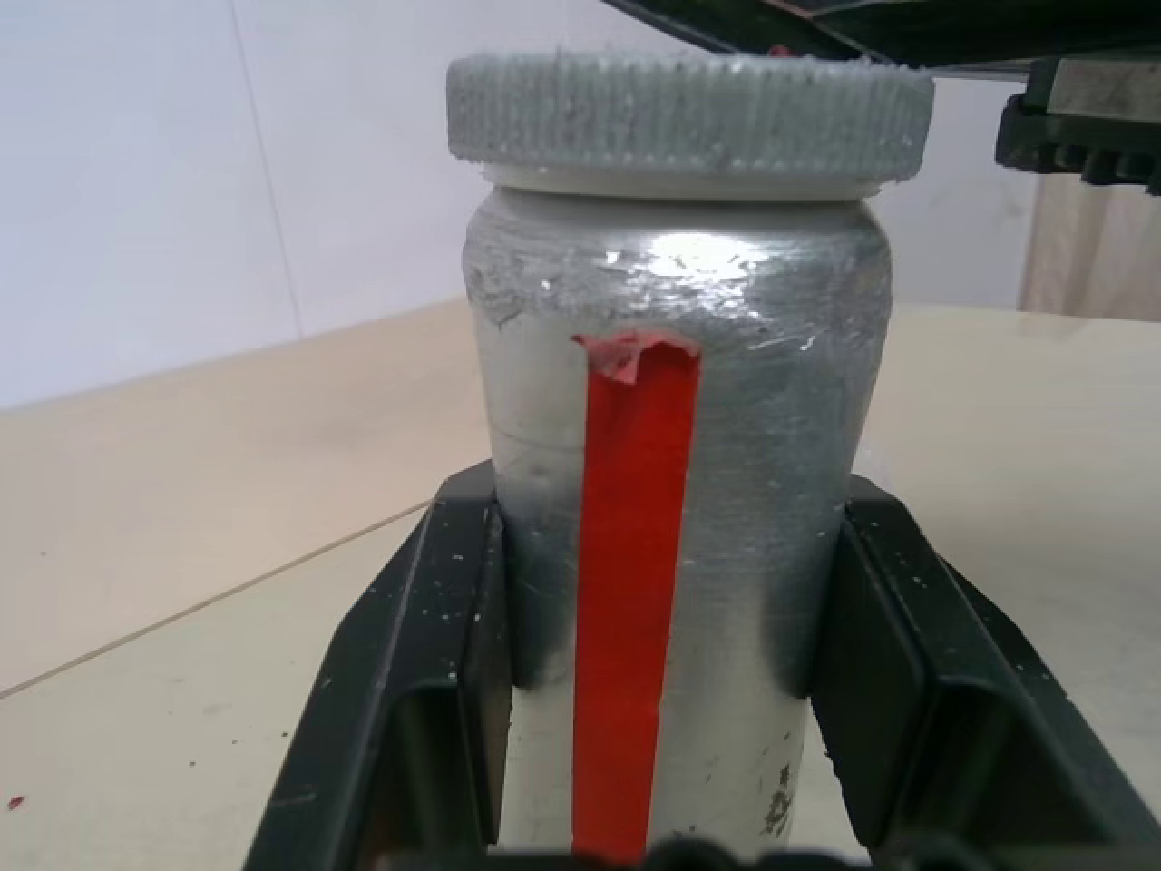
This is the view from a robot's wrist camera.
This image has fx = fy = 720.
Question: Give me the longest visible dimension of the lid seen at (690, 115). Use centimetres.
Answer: Around 4.2cm.

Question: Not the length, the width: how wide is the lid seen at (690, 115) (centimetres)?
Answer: Around 1.1cm.

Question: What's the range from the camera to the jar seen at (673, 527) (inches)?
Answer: Around 2.5in.

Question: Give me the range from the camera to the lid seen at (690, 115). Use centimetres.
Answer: Around 5.6cm.

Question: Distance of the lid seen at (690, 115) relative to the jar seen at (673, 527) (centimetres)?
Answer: Around 3.4cm.

